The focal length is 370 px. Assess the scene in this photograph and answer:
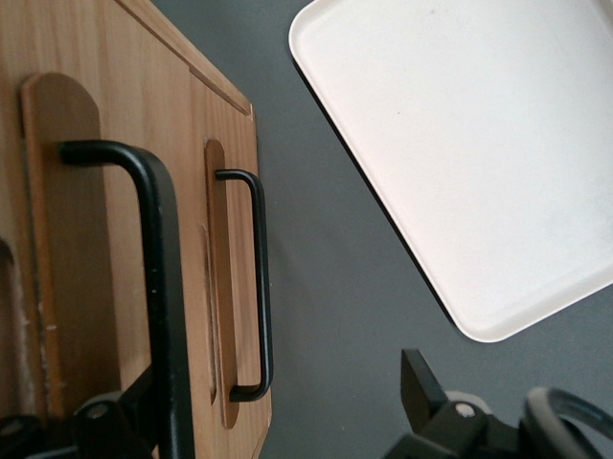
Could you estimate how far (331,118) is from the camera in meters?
0.37

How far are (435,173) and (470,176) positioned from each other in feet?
0.11

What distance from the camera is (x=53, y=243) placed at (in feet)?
0.37

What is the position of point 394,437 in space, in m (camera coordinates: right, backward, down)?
(0.089, -0.393, 0.224)

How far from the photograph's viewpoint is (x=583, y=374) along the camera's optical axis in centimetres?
36.5

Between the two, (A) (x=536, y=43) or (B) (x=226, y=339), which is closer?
(B) (x=226, y=339)

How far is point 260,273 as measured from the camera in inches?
10.25

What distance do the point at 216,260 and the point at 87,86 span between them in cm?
13.9

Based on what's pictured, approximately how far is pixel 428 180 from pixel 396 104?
0.08 m

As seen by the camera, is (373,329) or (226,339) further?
(373,329)

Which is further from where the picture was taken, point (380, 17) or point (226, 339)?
point (380, 17)

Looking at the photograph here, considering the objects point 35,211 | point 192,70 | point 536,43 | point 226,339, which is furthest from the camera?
point 536,43

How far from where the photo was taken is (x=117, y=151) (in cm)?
11.6

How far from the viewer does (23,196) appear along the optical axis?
10.7cm

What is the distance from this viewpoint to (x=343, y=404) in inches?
15.60

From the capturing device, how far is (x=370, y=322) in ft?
1.26

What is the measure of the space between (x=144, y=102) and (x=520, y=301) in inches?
14.54

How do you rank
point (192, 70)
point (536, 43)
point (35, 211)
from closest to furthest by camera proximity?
point (35, 211) → point (192, 70) → point (536, 43)

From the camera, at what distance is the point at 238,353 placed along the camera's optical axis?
283mm

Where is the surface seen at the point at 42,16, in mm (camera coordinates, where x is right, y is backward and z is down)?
(-85, -116, -68)

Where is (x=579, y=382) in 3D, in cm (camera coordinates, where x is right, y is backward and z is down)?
(26.9, -36.6, 15.3)

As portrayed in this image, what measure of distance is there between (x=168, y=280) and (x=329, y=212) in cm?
27.2

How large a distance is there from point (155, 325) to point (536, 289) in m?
0.37
